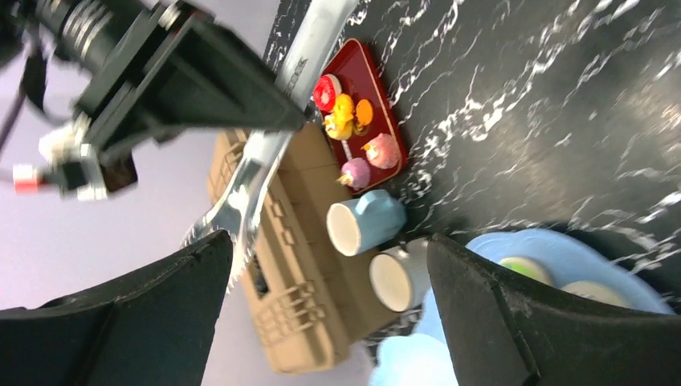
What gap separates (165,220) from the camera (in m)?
0.756

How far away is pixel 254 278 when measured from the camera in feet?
2.057

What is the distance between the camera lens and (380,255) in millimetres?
499

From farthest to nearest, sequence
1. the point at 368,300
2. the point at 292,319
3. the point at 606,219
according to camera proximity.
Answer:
1. the point at 368,300
2. the point at 292,319
3. the point at 606,219

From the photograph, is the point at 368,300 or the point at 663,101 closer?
the point at 663,101

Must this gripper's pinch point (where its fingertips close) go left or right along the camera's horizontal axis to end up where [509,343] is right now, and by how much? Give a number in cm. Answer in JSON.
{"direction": "right", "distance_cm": 4.3}

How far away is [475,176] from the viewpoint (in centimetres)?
45.4

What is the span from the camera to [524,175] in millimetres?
401

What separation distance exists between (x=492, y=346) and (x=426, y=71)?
1.510ft

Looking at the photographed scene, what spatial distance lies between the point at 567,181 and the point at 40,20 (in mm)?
457

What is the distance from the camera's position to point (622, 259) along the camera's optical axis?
337 mm

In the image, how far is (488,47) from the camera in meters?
0.405

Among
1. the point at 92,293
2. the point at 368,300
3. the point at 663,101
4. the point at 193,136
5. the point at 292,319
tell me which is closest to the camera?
the point at 92,293

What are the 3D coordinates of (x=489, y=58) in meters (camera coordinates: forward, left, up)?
(0.408, -0.184, 0.163)

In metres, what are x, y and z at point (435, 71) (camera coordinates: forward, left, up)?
(0.472, -0.138, 0.171)

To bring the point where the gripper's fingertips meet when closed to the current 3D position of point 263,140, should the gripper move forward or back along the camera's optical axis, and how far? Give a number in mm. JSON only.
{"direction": "forward", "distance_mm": 69}

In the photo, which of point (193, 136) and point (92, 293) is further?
point (193, 136)

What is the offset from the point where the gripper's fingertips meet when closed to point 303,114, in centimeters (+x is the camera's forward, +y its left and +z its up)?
(6.2, 1.6, 6.7)

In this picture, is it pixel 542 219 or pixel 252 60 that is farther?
pixel 542 219

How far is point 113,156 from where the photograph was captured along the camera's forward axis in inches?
8.02

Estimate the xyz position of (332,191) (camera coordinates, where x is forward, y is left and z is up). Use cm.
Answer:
(65.1, 0.2, 0.9)

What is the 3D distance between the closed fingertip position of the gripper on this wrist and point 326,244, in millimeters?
440

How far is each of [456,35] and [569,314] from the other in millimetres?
449

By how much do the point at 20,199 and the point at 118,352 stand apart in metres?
0.815

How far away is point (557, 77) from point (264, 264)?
454 millimetres

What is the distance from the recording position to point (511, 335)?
7.8 cm

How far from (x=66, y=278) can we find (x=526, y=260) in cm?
76.0
